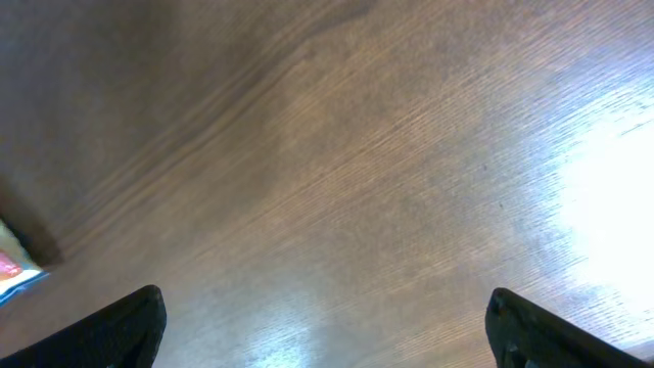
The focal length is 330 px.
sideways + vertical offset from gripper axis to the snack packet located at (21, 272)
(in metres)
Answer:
Left: 0.295 m / down: 0.141 m
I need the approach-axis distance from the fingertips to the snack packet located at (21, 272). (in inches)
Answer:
7.1 in
